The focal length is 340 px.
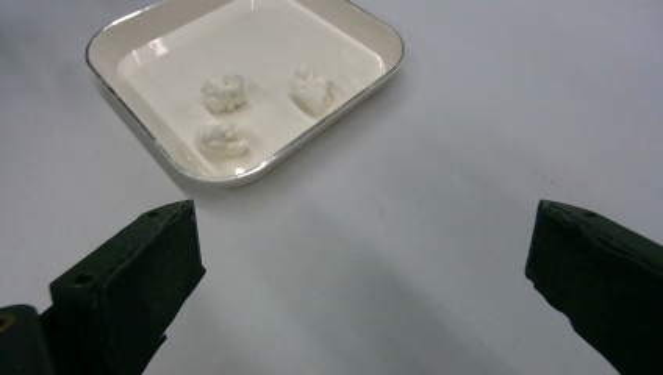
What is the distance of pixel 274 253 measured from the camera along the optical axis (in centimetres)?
15.4

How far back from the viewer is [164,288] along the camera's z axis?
0.074 m

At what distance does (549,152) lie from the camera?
0.185 meters

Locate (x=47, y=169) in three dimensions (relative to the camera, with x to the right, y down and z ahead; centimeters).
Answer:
(-14.9, -0.9, 17.7)

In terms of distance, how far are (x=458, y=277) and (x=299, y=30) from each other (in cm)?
18.7

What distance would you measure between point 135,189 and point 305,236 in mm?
91

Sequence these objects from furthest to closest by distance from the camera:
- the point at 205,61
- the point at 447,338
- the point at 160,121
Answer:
the point at 205,61
the point at 160,121
the point at 447,338

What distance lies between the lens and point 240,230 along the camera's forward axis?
16.0 cm

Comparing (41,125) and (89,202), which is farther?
(41,125)

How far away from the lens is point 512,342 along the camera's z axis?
136 mm

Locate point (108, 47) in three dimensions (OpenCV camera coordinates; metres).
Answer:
(-0.138, -0.087, 0.209)

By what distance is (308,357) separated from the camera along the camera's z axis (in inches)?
5.23

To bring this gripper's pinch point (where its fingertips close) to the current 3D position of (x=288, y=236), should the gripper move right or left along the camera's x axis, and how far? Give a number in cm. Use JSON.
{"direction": "left", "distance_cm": 2.9}

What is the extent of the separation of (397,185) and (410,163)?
0.016 m

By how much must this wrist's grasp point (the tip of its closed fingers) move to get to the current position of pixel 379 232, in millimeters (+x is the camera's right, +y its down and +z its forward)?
(14, 15, 48)

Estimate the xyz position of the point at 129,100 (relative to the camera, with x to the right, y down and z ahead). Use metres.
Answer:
(-0.119, -0.051, 0.198)

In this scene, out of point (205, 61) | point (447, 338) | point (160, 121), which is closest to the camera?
point (447, 338)

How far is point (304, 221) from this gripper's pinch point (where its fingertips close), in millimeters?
56

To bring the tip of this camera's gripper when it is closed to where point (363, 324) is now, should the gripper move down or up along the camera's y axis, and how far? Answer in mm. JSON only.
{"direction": "down", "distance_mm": 50}

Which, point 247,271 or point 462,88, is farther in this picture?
point 462,88

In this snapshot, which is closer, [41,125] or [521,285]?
[521,285]

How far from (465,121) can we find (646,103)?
0.114 m

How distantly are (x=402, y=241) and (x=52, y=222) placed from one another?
0.548 ft

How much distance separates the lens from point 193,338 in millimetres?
136

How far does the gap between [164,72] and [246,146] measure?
0.292 feet

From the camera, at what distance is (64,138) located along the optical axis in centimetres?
18.8

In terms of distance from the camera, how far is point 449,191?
172mm
